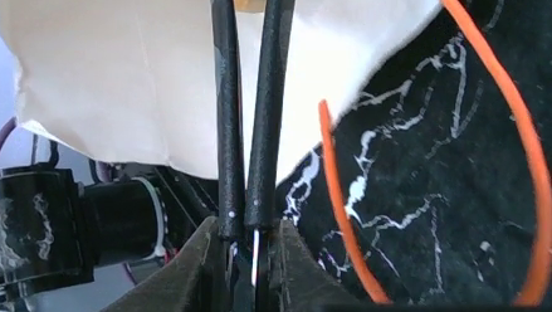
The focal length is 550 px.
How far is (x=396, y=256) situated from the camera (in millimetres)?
256

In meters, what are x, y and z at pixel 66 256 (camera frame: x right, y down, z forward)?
(-0.132, 0.063, 0.341)

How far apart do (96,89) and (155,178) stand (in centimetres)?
21.0

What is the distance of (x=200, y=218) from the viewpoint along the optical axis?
392 millimetres

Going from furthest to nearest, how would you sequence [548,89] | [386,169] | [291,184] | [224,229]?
[291,184], [386,169], [548,89], [224,229]

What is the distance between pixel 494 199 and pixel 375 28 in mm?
86

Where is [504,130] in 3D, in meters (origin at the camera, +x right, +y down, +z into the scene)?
(0.088, -0.010, 0.210)

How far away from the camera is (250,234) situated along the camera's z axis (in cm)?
13.0

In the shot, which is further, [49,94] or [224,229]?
[49,94]

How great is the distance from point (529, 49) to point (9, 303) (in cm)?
31.9

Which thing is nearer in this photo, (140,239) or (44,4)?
(44,4)

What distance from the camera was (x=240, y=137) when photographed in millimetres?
129

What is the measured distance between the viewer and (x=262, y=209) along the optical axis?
0.128 m

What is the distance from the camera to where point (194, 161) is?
24.1 centimetres

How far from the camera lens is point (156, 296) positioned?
0.294 feet

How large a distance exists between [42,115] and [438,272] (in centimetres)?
17.8

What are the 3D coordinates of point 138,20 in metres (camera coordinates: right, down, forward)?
(-0.054, -0.053, 0.216)

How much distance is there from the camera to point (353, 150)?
0.272 metres

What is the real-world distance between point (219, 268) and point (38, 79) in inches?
5.42

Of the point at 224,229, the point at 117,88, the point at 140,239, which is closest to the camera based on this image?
the point at 224,229

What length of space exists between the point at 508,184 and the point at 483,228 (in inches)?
0.85

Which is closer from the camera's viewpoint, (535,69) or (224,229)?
(224,229)

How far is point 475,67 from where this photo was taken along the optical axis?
217 millimetres
